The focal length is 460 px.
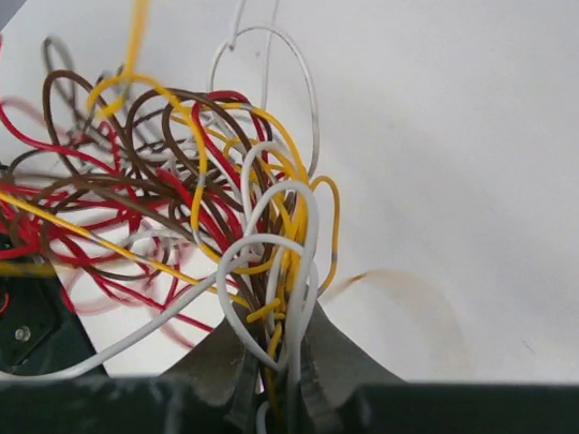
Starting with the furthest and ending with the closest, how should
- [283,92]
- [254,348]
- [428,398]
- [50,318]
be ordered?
[50,318] → [283,92] → [254,348] → [428,398]

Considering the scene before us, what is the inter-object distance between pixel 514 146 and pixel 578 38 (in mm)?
80

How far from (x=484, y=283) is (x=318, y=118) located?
0.169 metres

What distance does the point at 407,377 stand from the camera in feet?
0.975

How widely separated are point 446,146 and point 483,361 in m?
0.143

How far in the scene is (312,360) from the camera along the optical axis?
0.273 ft

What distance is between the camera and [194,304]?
36.5cm

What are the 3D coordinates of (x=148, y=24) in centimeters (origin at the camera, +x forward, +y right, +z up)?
(44.9, -13.6, 18.5)

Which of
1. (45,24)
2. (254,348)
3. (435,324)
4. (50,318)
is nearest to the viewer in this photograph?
(254,348)

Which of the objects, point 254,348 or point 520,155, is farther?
point 520,155

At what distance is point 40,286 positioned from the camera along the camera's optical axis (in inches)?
16.82

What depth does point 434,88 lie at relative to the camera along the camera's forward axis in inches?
13.00

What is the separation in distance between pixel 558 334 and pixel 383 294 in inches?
4.15

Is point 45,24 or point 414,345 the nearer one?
point 414,345

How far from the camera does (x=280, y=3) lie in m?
0.396

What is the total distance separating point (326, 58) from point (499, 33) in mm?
123

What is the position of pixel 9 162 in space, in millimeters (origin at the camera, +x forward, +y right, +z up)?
(484, -296, 58)

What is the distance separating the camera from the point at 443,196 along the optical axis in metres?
0.312

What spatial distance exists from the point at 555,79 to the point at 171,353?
13.27 inches

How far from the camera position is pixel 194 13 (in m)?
0.430

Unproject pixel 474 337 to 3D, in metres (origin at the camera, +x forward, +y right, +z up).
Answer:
(0.287, 0.116, -0.075)

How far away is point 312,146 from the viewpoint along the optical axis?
0.351 m

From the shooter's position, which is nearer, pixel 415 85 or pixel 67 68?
pixel 415 85
